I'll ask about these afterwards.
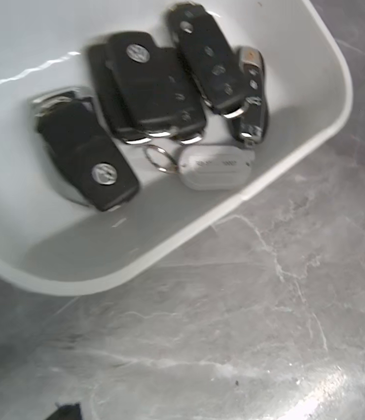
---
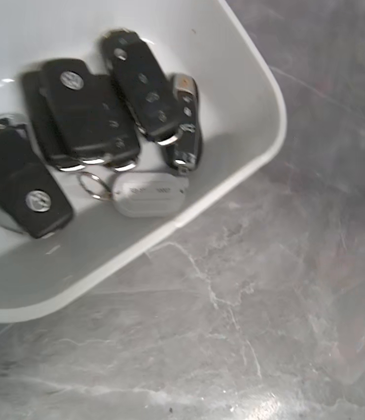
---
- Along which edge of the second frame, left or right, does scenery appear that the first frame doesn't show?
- right
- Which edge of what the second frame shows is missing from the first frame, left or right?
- right
